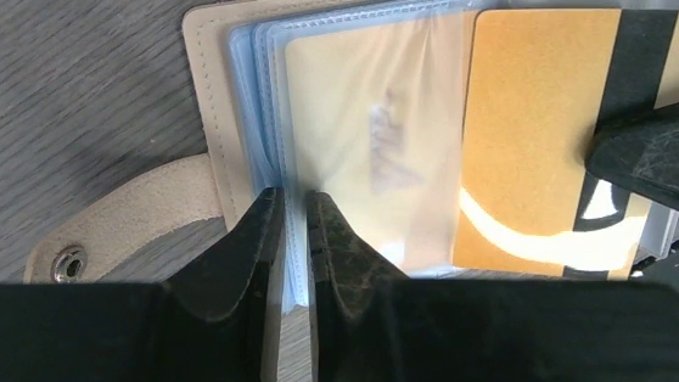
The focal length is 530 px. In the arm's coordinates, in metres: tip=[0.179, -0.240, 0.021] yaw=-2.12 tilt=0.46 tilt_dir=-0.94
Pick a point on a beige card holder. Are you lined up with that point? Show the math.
Beige card holder: at (196, 189)
Going straight down, the gripper lands at: (284, 182)
Gap right in the picture ≈ -0.027 m
Gap up in the picture ≈ 0.001 m
Picture right, in the arm's axes = (cos(yaw), sin(yaw)) = (cos(-2.12), sin(-2.12)) = (-0.522, -0.853)
Picture up, in the arm's axes = (-sin(yaw), cos(yaw)) = (0.853, -0.522)
Move = gap right × picture right + gap up × picture up = -0.027 × (-0.522, -0.853) + 0.001 × (0.853, -0.522) = (0.015, 0.023) m
Target = tip + move = (0.179, -0.240) + (0.015, 0.023) = (0.194, -0.217) m
Length of the move = √(0.015² + 0.023²) = 0.027 m
Lined up (within 0.02 m)? 0.027 ≥ 0.02, so no
